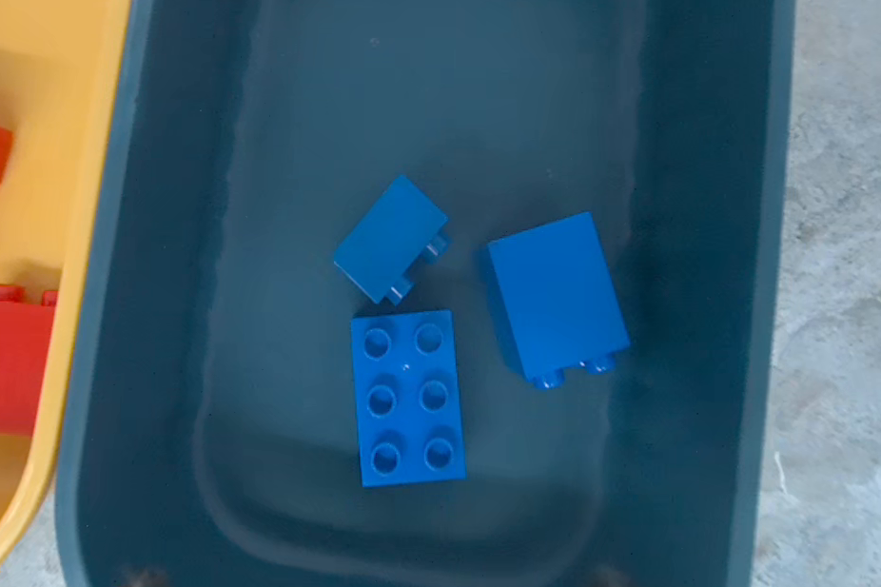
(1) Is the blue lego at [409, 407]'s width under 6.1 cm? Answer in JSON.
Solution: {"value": true}
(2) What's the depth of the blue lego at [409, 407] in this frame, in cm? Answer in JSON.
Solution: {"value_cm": 19.6}
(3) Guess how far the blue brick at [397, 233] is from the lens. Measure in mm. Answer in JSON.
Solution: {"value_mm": 187}
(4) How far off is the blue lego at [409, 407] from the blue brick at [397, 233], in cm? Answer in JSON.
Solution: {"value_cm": 5.1}
